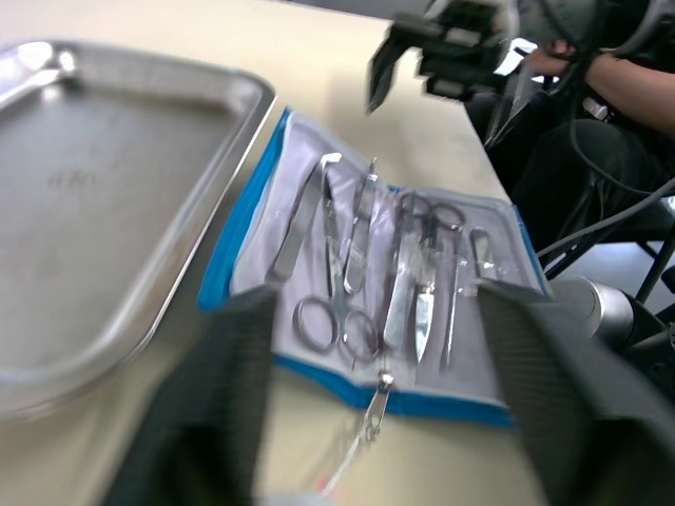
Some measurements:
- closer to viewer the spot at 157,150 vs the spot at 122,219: The spot at 122,219
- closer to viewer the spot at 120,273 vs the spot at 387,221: The spot at 120,273
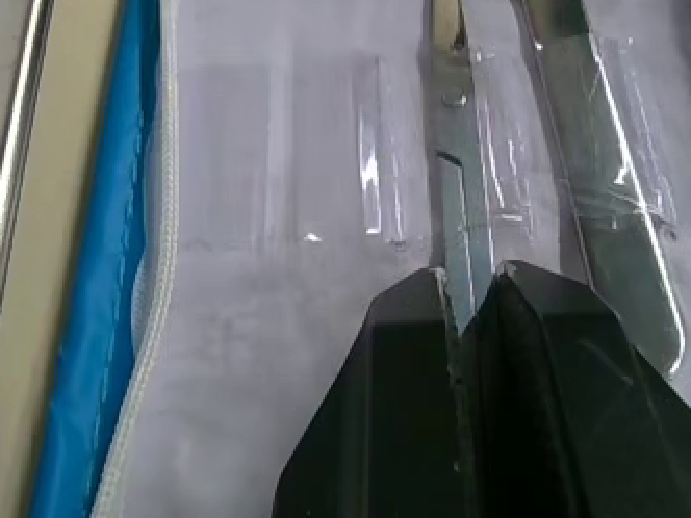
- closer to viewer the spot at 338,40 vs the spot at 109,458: The spot at 109,458
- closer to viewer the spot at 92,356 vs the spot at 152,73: The spot at 92,356
